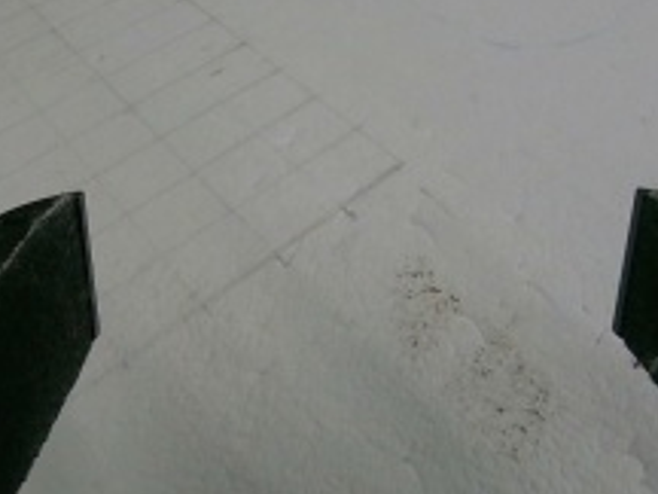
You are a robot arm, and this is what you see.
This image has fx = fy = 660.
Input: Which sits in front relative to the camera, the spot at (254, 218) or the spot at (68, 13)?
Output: spot at (254, 218)
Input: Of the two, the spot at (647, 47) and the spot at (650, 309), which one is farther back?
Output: spot at (647, 47)
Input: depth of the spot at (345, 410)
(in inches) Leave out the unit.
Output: 6.0
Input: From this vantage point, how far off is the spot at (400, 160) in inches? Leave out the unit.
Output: 7.7
